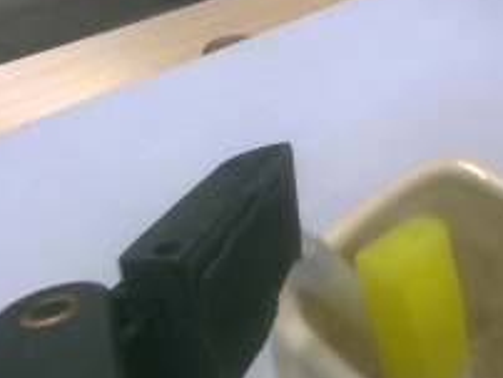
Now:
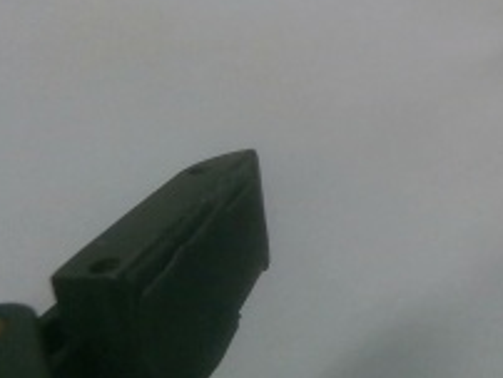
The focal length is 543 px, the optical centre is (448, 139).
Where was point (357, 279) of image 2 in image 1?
out of view
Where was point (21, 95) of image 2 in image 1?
out of view
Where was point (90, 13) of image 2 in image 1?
out of view
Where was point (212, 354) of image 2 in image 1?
on the gripper
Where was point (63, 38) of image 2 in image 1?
out of view
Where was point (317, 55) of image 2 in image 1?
out of view
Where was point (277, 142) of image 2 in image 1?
out of view
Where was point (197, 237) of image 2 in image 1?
on the gripper
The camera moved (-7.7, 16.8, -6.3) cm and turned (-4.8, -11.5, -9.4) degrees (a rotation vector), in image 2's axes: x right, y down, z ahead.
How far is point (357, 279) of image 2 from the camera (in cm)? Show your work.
In image 1: out of view, so can't triangulate
Depth ≈ 15.5 cm
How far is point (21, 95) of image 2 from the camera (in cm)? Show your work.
In image 1: out of view, so can't triangulate
Depth ≈ 18.5 cm
